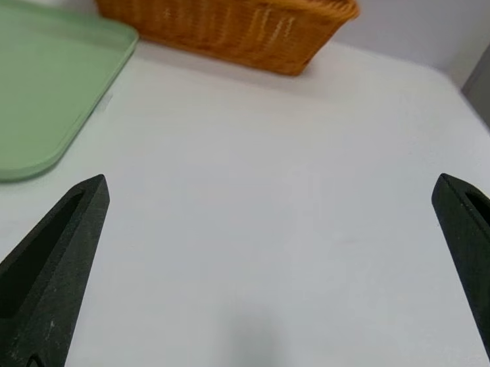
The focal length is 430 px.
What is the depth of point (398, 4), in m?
0.571
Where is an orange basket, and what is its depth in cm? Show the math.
Position in the image: (256, 17)
Endpoints: (120, 21), (345, 21)
Size in the image = 345 - 120 = 225 px
Real size ≈ 22.8 cm
Distance from the camera = focal length * real size / size in the image = 430 * 22.8 / 225 = 43.6 cm
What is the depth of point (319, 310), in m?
0.233
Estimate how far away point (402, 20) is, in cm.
58.4
